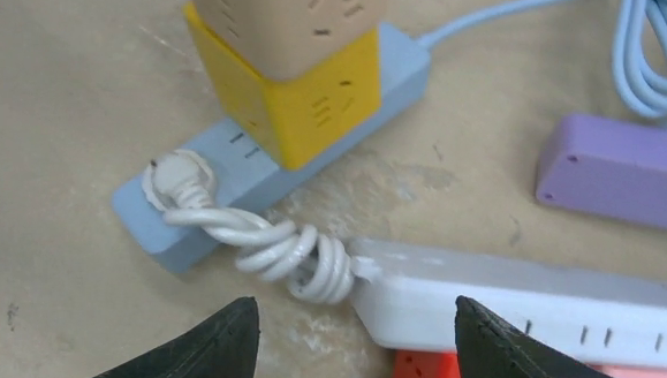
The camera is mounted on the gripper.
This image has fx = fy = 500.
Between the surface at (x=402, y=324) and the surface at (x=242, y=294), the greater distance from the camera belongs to the surface at (x=242, y=294).
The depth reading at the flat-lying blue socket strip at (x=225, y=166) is 238 mm.
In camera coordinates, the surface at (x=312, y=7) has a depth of 163 mm.
